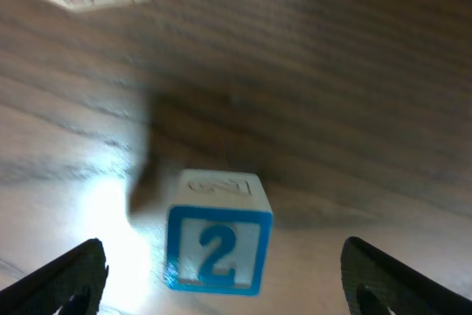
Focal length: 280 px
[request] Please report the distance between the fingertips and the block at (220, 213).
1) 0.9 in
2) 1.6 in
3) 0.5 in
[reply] 1
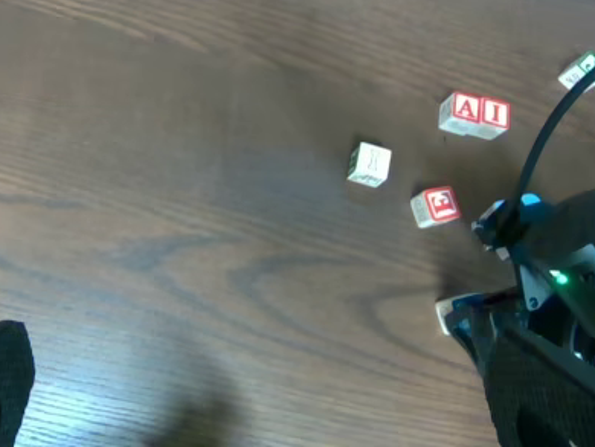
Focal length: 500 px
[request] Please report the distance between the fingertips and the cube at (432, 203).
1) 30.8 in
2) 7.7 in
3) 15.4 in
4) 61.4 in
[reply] 3
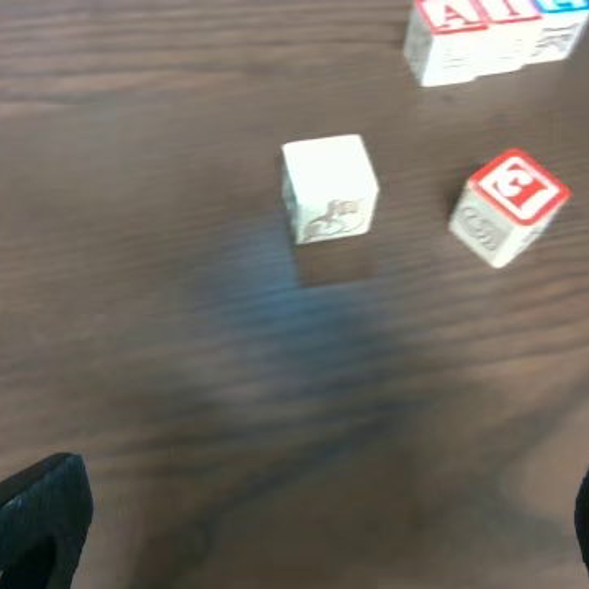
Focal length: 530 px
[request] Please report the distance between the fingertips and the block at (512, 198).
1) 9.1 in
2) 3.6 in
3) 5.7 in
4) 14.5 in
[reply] 3
